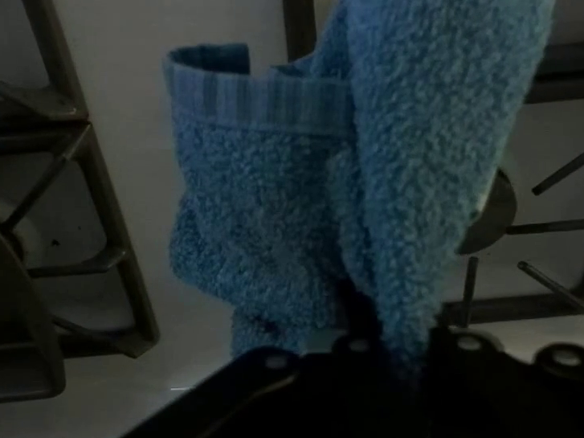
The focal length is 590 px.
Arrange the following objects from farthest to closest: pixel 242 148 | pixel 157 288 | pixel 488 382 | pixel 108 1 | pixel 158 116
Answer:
pixel 157 288 > pixel 158 116 > pixel 108 1 > pixel 242 148 > pixel 488 382

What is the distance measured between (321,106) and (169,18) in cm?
27.5

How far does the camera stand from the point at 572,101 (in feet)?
1.405

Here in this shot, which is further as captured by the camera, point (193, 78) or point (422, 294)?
point (193, 78)

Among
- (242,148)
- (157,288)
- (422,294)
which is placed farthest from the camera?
(157,288)

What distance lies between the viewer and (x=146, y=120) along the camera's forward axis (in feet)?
1.385

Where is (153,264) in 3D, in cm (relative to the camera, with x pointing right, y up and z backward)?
(-11.8, -3.9, -50.0)

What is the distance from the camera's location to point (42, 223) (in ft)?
1.607

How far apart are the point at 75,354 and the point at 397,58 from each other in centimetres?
50.8

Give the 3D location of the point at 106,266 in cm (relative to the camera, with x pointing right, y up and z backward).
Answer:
(-15.1, -3.9, -47.3)

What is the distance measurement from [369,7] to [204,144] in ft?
0.180

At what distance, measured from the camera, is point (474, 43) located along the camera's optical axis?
11.4 centimetres

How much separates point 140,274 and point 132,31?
0.686 ft

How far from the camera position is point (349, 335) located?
0.132m

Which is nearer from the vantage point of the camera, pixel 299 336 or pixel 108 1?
pixel 299 336

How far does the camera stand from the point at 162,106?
416 millimetres

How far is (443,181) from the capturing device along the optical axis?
0.122m

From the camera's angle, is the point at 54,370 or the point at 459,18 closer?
the point at 459,18

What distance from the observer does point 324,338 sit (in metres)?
0.161

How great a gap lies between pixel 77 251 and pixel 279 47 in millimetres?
252

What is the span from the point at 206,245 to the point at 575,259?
446 mm

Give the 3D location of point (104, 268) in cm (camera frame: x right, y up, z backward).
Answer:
(-15.3, -4.1, -47.4)

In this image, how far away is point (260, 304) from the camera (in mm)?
161
